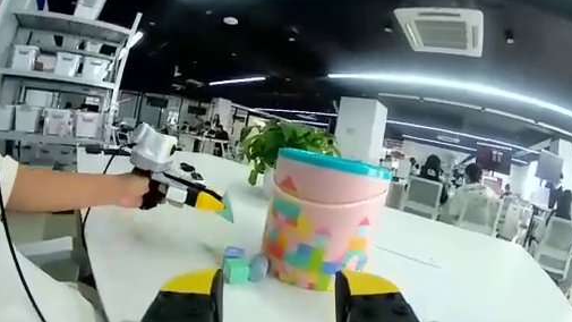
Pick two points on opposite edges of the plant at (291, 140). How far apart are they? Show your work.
Physical size ≈ 27.9 cm
Opposite edges: (245, 157), (320, 131)
Apparent size = √((320 - 245)² + (157 - 131)²) = 79 px
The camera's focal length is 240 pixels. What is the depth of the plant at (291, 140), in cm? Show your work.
Distance from the camera = focal length × physical size / apparent size = 240 × 27.9 / 79 = 84.8 cm
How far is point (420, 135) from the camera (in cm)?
528.4
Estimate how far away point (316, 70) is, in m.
4.46
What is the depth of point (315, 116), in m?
5.95
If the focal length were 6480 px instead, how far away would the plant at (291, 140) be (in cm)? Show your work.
Distance from the camera = focal length × physical size / apparent size = 6480 × 27.9 / 79 = 2288.5 cm
